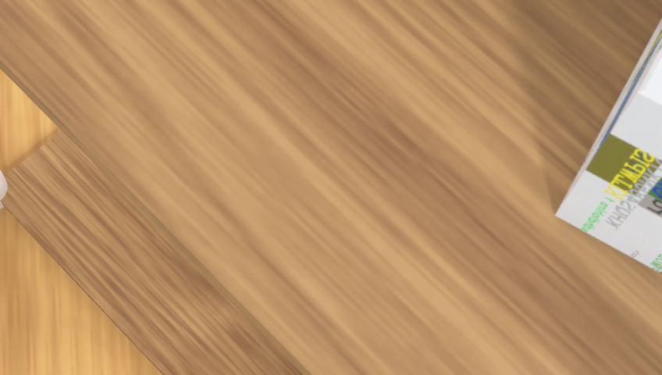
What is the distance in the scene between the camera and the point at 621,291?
0.24 metres

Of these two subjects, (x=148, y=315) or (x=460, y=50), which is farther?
(x=148, y=315)

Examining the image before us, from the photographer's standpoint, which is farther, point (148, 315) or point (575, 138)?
point (148, 315)

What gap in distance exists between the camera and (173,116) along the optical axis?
0.840ft

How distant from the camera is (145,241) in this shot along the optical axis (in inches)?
20.84

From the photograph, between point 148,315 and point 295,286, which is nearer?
point 295,286

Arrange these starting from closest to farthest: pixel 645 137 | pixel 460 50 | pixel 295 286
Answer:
pixel 645 137 → pixel 295 286 → pixel 460 50

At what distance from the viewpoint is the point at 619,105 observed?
0.23m

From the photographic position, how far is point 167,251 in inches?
20.78

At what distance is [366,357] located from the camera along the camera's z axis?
235 millimetres

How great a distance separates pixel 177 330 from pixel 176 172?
27.5 centimetres

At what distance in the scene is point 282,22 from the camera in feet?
0.88

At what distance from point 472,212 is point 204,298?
29.0cm

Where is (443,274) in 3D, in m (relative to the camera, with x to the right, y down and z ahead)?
(0.026, 0.020, 0.244)

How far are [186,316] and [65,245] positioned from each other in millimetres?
71

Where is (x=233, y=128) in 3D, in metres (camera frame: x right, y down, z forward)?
(-0.024, -0.014, 0.256)

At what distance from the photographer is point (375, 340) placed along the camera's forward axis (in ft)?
0.78

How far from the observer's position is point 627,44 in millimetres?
271

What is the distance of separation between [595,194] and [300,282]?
0.227 ft

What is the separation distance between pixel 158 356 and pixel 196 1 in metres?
0.28

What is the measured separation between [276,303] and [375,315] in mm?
23

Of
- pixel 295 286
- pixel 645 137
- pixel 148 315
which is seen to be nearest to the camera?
pixel 645 137

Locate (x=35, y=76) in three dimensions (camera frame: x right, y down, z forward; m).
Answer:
(-0.073, -0.027, 0.258)
